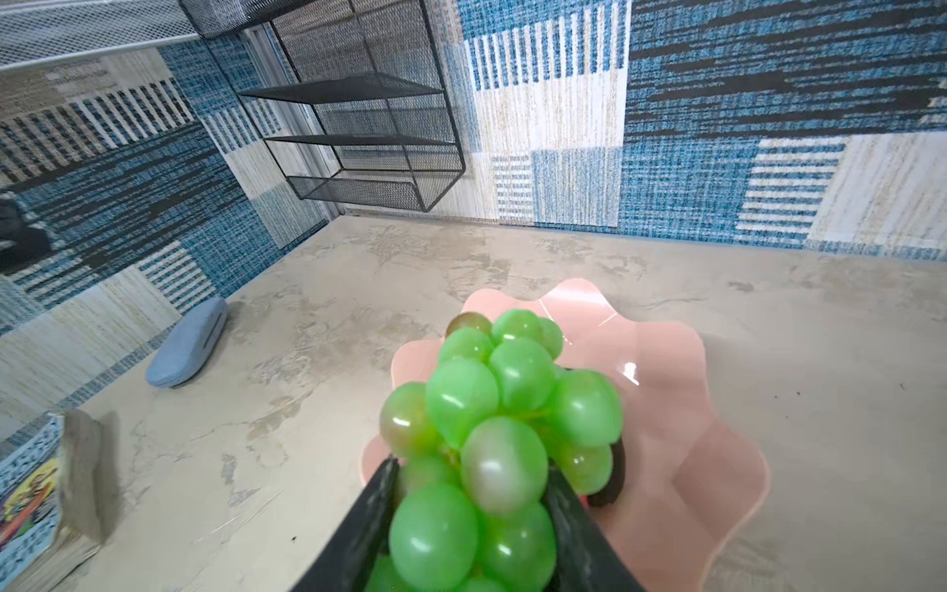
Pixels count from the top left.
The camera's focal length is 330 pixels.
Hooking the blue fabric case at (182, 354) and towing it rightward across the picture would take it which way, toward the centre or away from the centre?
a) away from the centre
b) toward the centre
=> b
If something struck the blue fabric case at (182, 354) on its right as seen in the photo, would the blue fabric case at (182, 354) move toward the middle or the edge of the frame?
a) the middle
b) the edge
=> b
